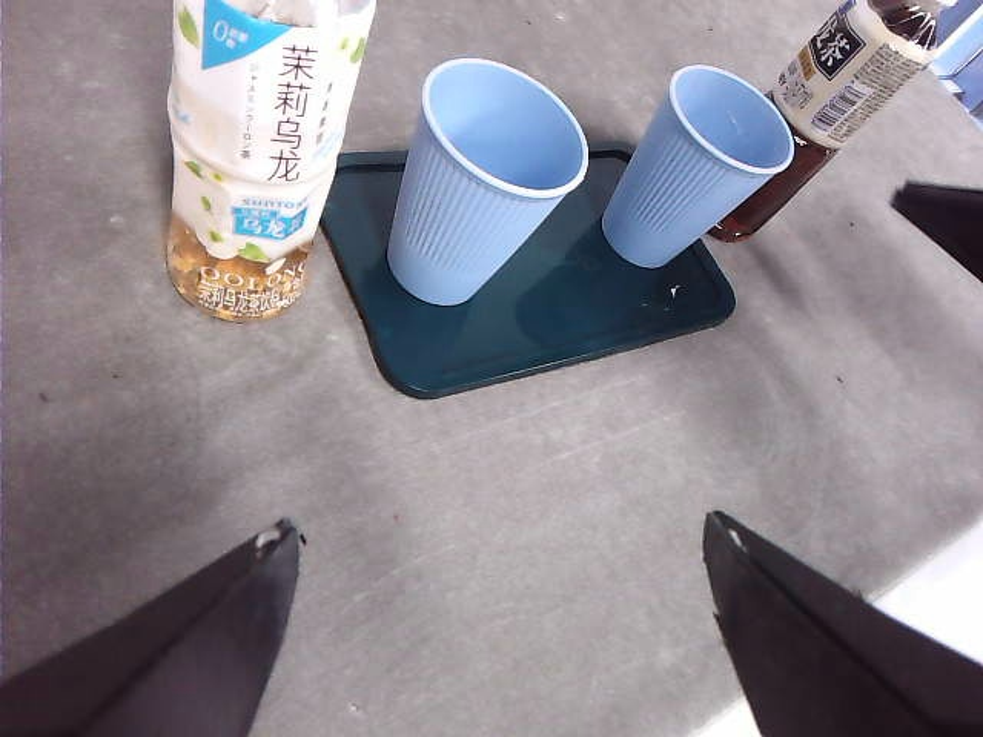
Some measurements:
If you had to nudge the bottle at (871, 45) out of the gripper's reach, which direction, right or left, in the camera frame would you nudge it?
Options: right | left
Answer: right
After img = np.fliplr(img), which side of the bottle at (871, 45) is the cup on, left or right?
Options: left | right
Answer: right
